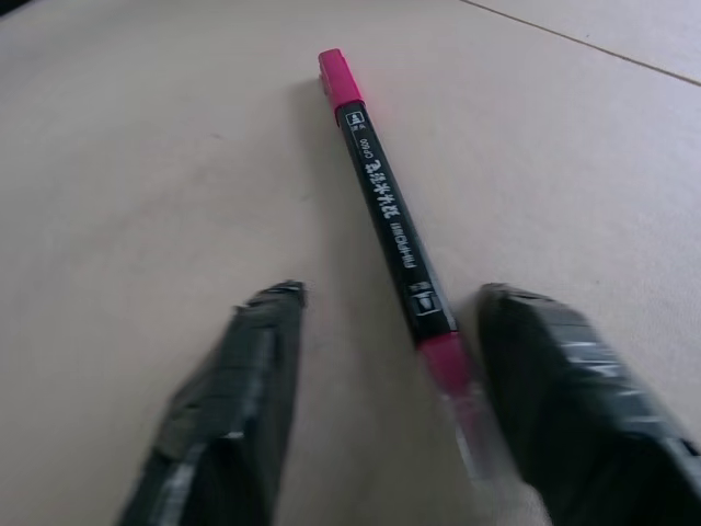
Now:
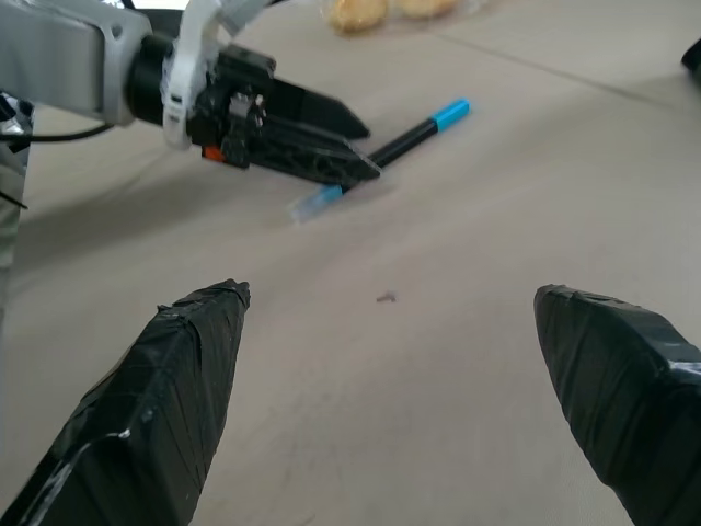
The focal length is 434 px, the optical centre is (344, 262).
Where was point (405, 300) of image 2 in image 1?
out of view
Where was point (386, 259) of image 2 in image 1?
out of view
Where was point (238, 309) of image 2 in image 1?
on the gripper
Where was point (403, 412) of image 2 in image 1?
out of view
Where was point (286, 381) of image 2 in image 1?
out of view
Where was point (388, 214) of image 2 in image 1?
out of view
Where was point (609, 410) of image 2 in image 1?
on the gripper
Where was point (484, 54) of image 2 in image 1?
out of view
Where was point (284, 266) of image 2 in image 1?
out of view
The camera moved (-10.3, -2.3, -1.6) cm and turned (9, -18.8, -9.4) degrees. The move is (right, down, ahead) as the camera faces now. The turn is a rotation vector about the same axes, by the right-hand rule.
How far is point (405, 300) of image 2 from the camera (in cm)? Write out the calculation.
Match in image 1: out of view, so can't triangulate
Estimated depth ≈ 18.3 cm
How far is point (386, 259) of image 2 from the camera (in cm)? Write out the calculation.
Match in image 1: out of view, so can't triangulate
Estimated depth ≈ 20.3 cm
